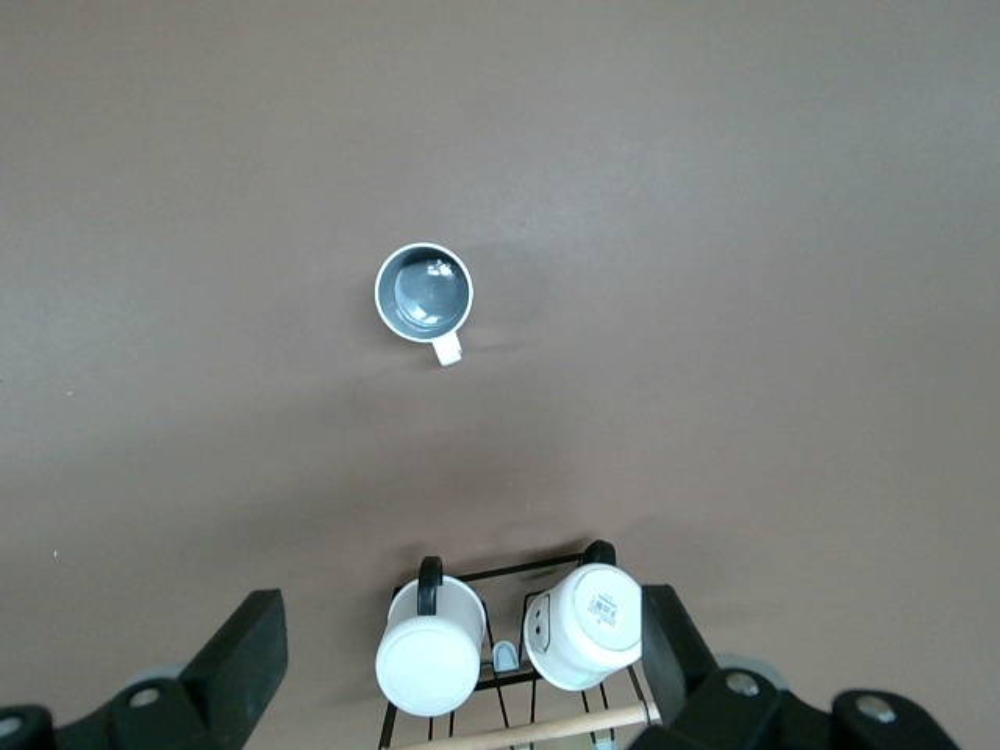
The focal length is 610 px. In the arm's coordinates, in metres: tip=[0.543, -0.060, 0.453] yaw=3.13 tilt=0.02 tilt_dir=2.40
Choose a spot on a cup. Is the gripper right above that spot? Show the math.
Cup: pixel (585, 624)
Spot straight below the gripper: (480, 378)
Error right in the picture ≈ 0.082 m
Error up in the picture ≈ -0.181 m
Picture right, in the arm's axes = (cos(yaw), sin(yaw)) = (cos(3.13), sin(3.13)) = (-1.000, 0.012)
Picture up, in the arm's axes = (-sin(yaw), cos(yaw)) = (-0.012, -1.000)
Move = error right × picture right + error up × picture up = 0.082 × (-1.000, 0.012) + (-0.181) × (-0.012, -1.000) = (-0.080, 0.182) m
New position = tip + move = (0.543, -0.060) + (-0.080, 0.182) = (0.463, 0.122) m
Distance to move = √((-0.080)² + 0.182²) = 0.199 m
Lined up (within 0.02 m)? 0.199 ≥ 0.02, so no
